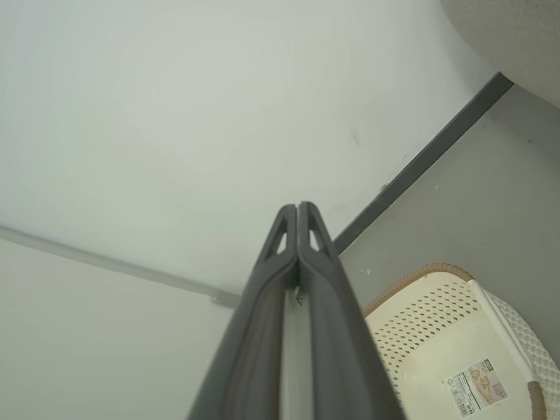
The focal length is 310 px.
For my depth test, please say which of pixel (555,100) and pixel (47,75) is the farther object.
pixel (47,75)
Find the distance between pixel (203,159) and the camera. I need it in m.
0.644
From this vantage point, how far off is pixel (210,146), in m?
0.625
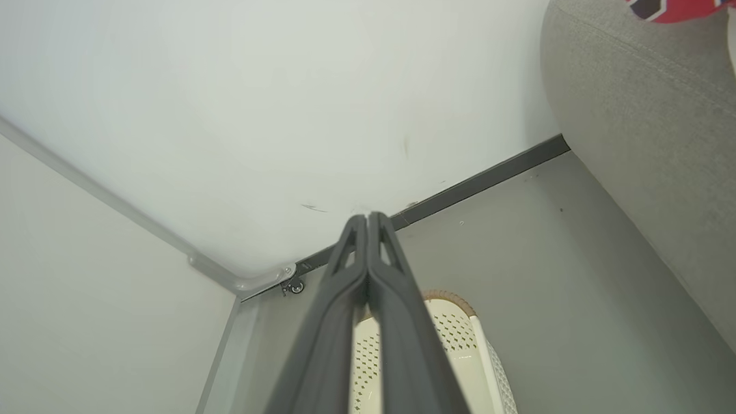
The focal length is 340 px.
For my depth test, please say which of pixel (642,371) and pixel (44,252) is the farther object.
pixel (44,252)
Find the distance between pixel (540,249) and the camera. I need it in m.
0.583
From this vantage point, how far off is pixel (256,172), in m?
0.697
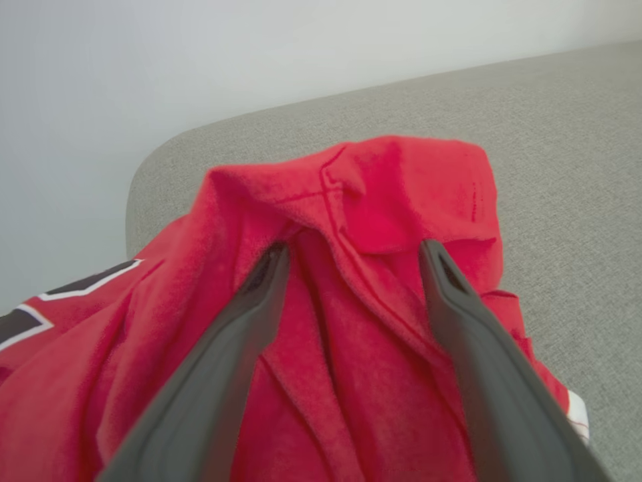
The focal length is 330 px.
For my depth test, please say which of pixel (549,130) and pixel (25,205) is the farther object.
pixel (25,205)
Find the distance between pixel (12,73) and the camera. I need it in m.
0.340
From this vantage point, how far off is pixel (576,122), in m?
0.314
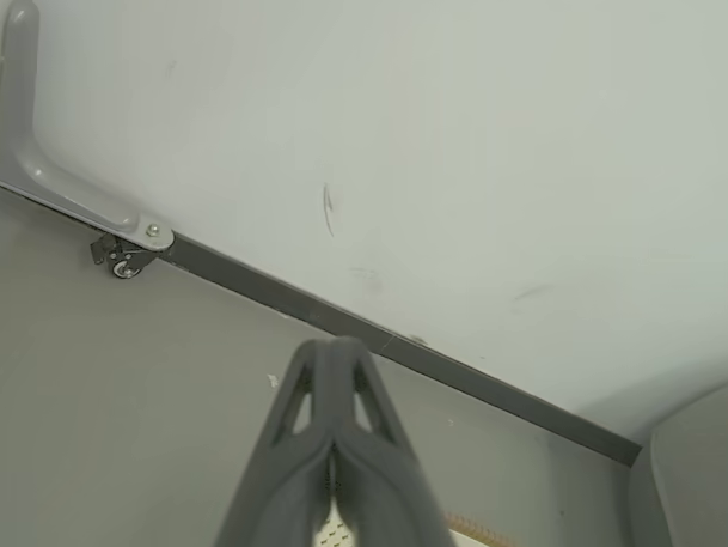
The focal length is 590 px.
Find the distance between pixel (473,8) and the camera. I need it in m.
0.498
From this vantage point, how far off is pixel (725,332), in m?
0.686
